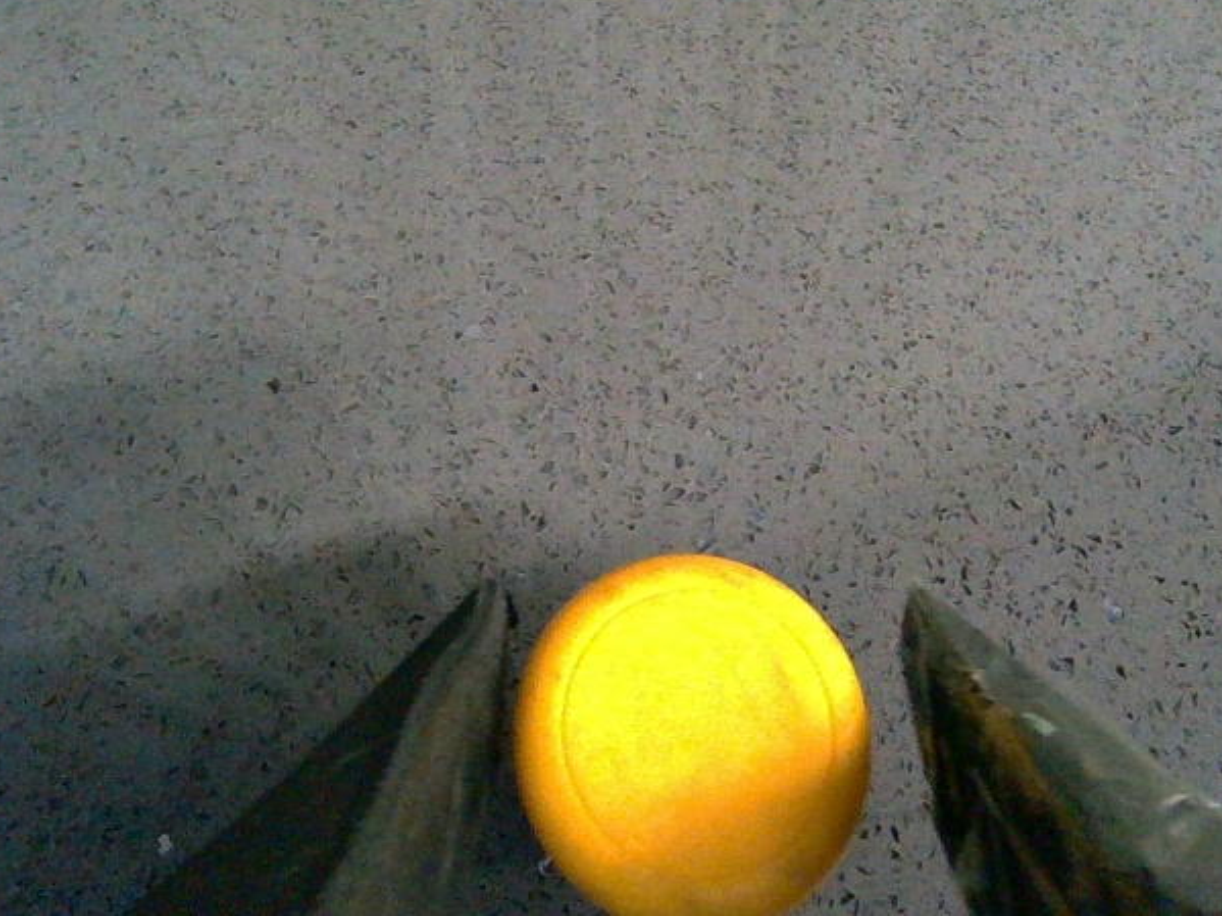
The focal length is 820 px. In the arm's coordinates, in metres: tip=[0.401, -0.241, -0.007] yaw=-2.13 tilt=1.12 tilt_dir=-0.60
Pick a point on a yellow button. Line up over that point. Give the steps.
Yellow button: pixel (692, 733)
Spot straight below the gripper: (696, 609)
Gap right in the picture ~ -0.004 m
Gap up in the picture ~ -0.019 m
Picture right, in the arm's axes = (cos(yaw), sin(yaw)) = (cos(-2.13), sin(-2.13)) = (-0.531, -0.848)
Picture up, in the arm's axes = (-sin(yaw), cos(yaw)) = (0.848, -0.531)
Move = gap right * picture right + gap up * picture up = -0.004 * (-0.531, -0.848) + (-0.019) * (0.848, -0.531) = (-0.014, 0.013) m
Target = tip + move = (0.401, -0.241) + (-0.014, 0.013) = (0.387, -0.228) m
Distance to move = sqrt((-0.014)**2 + 0.013**2) = 0.019 m
Lined up to begin with (within 0.02 m)? 0.019 < 0.02, so yes
